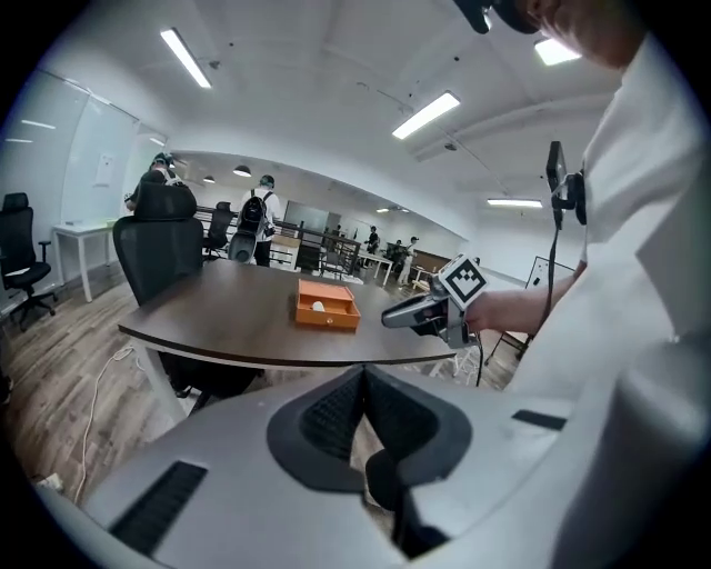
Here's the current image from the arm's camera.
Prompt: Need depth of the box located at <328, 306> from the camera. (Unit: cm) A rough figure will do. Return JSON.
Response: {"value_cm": 73}

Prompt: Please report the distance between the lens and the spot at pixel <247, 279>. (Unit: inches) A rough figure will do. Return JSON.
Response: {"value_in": 30}

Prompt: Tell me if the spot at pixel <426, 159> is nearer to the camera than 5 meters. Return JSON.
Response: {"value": true}

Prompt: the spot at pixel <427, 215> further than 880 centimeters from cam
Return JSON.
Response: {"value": false}

